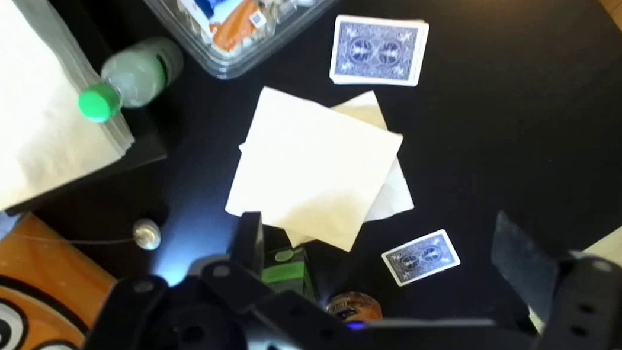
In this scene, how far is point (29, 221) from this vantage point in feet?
1.76

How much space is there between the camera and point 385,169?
517mm

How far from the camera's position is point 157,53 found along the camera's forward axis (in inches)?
15.87

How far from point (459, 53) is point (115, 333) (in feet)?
1.47

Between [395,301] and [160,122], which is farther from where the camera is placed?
[395,301]

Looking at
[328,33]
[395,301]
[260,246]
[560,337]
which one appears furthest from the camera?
[395,301]

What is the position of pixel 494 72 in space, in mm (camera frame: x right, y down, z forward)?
(195, -109, 468)

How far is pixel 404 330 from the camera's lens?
3.71 inches

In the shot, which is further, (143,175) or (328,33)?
(143,175)

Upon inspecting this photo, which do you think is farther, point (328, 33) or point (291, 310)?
point (328, 33)

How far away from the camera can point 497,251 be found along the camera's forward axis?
0.527ft

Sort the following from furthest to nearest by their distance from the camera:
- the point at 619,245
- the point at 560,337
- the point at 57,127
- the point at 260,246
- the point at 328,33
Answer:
the point at 619,245 → the point at 328,33 → the point at 57,127 → the point at 260,246 → the point at 560,337

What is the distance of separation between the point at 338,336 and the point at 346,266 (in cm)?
51.4

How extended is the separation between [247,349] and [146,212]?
495 millimetres

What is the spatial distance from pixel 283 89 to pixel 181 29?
0.13 m

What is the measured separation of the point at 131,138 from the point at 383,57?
27.8cm

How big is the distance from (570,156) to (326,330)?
1.715ft

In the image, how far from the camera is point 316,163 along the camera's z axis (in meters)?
0.52

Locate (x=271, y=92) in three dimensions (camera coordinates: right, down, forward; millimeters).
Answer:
(-44, -92, 478)

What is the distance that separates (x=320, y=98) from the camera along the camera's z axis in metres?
0.48

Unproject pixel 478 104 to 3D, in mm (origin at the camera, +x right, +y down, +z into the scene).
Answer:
(184, -78, 484)

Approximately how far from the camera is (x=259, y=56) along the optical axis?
1.333ft

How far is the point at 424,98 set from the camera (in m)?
0.48
